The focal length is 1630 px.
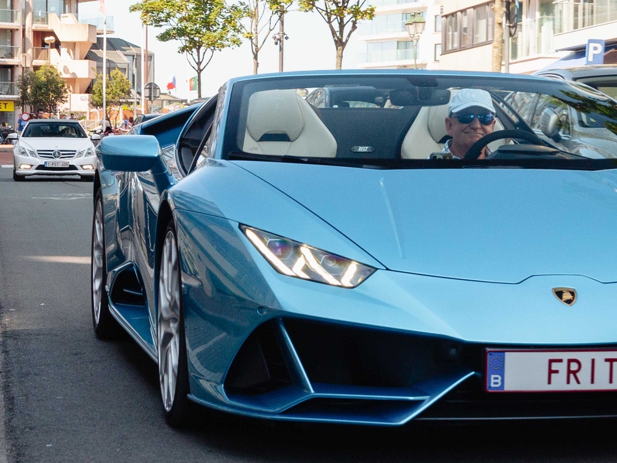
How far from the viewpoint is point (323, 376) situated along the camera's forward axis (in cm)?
483

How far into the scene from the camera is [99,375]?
7.14m

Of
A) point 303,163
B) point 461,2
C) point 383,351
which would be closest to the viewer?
point 383,351

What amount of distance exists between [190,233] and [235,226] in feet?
1.23

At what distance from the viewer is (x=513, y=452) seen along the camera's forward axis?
16.8 ft

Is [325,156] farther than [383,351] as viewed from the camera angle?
Yes

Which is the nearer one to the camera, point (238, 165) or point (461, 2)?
point (238, 165)

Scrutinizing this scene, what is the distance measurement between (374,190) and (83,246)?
33.7ft

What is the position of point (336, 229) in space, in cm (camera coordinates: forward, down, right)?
(500, -1, 9)

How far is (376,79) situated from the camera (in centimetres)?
634

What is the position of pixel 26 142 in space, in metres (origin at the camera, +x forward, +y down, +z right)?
(38.12, -2.06, -6.44)

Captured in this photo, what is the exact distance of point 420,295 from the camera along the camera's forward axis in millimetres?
4733

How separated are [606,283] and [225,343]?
117 centimetres

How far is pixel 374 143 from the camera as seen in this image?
5.87 meters

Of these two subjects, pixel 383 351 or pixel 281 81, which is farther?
pixel 281 81

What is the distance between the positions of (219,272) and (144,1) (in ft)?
214

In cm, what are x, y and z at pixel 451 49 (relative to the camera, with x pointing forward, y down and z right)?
(6735, -758, 592)

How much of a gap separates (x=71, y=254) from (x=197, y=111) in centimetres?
715

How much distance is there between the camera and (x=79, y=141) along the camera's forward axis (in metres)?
38.4

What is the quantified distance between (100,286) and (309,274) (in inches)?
145

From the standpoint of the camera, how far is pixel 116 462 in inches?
206

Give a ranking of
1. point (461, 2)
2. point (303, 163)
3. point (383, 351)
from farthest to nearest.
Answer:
point (461, 2) → point (303, 163) → point (383, 351)

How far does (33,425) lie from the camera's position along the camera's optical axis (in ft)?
19.6
